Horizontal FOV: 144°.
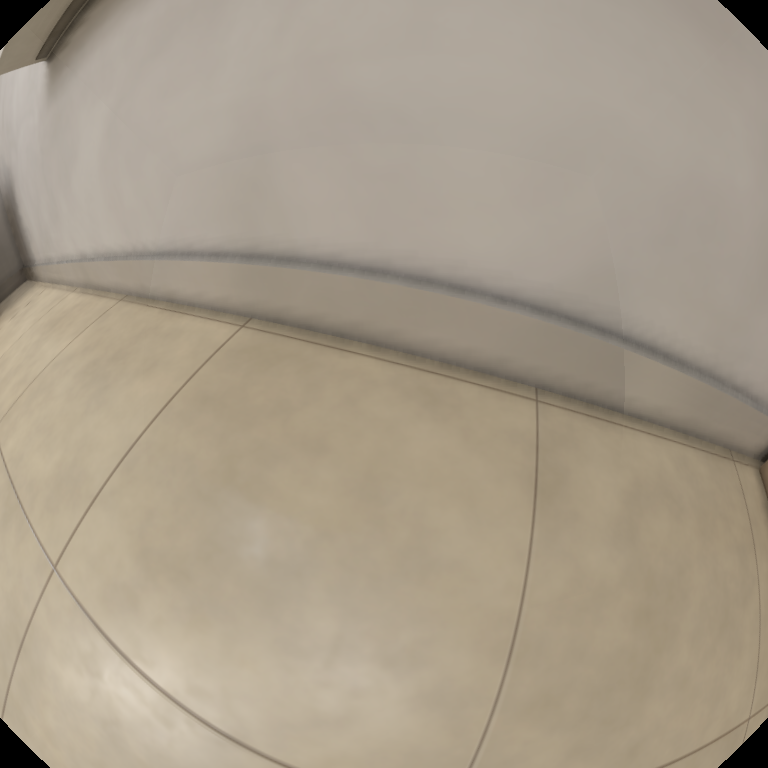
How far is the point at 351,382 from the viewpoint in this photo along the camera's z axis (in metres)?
0.374

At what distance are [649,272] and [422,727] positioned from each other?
485 mm

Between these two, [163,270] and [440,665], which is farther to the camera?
[163,270]

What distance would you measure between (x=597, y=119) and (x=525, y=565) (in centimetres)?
42.6

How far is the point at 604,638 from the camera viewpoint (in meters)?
0.157

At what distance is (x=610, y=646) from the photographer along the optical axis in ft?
0.490

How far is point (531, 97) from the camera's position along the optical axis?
0.174m

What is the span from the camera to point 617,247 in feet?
0.790

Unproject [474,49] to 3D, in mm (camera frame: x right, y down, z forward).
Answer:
(85, -315, 154)

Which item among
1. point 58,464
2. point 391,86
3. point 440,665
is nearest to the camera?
point 440,665

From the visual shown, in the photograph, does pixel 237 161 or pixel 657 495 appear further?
pixel 237 161

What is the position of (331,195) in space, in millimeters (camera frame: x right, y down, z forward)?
(-63, -225, 315)

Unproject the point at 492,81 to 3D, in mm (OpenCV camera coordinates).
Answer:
(103, -286, 175)

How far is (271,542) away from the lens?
0.763 feet

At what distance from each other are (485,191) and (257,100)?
0.300 meters

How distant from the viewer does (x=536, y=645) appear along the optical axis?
167mm

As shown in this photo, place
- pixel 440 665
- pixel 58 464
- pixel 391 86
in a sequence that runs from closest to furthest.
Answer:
pixel 440 665
pixel 391 86
pixel 58 464

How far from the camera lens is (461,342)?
0.374 metres

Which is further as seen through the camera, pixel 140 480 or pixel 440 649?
pixel 140 480

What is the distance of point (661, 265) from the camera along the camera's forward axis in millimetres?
226

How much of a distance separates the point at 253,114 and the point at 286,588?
1.686 ft

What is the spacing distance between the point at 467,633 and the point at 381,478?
6.51 inches

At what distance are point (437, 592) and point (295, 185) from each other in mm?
459
